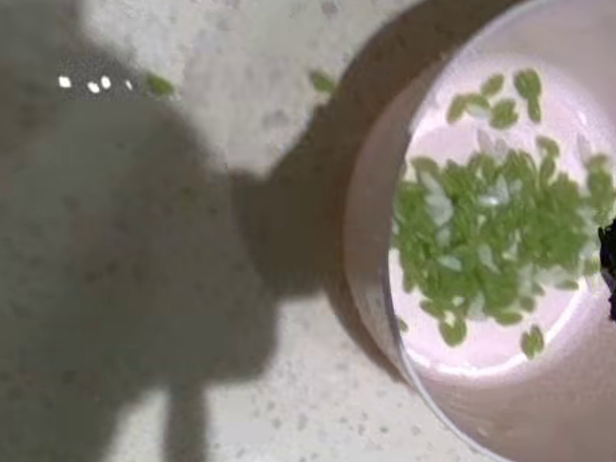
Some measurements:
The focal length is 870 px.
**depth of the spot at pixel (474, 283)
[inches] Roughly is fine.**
Looks like 11 in.

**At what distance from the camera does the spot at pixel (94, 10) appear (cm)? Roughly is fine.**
I'd estimate 24 cm.

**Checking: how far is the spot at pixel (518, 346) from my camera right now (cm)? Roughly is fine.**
Somewhere near 30 cm.

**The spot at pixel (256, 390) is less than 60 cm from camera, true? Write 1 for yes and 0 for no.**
1

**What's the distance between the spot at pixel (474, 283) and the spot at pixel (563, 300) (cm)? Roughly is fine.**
About 4 cm, straight-line.

